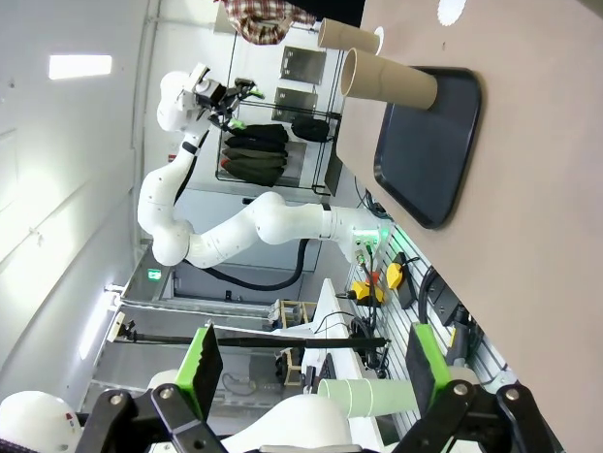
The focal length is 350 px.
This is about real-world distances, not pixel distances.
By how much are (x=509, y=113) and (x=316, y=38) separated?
4.113m

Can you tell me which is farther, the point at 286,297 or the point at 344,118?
the point at 286,297

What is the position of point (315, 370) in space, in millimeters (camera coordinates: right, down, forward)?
(57, 584, 1344)

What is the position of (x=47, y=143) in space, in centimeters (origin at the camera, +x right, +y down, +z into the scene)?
(-179.8, -60.4, 197.6)

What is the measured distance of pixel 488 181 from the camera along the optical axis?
415 mm

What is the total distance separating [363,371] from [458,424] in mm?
1013

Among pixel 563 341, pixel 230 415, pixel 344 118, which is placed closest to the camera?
pixel 563 341

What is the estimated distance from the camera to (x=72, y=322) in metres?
2.564

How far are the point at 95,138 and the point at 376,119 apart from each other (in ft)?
9.376

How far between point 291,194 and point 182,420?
436.9cm

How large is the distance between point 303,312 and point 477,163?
132.73 inches

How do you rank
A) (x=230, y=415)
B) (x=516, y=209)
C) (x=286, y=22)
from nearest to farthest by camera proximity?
(x=516, y=209), (x=286, y=22), (x=230, y=415)

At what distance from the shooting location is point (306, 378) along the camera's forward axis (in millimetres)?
1439

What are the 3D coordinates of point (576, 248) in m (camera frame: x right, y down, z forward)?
(0.268, 0.020, 0.266)

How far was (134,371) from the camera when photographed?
299.5 centimetres

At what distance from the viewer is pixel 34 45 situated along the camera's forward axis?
5.026 ft

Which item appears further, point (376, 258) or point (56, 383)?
point (56, 383)

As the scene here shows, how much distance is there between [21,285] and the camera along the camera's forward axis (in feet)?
5.631

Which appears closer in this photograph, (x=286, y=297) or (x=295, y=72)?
(x=295, y=72)

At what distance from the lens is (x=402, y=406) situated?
0.667m

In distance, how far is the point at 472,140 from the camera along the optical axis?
44.6 centimetres

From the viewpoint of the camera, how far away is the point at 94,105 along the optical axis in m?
2.606

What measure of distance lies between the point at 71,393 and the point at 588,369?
3486 millimetres
